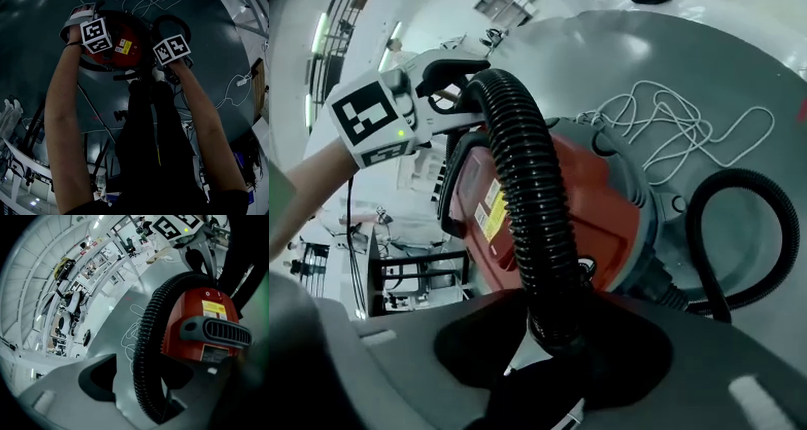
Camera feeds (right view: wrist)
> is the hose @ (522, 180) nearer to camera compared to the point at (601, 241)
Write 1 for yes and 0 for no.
1
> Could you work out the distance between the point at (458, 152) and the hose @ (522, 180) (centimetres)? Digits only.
11.7
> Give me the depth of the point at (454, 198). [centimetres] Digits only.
25.5
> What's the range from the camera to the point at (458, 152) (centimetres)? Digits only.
15.2
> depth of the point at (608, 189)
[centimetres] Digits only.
12.9
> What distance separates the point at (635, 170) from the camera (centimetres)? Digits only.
14.7
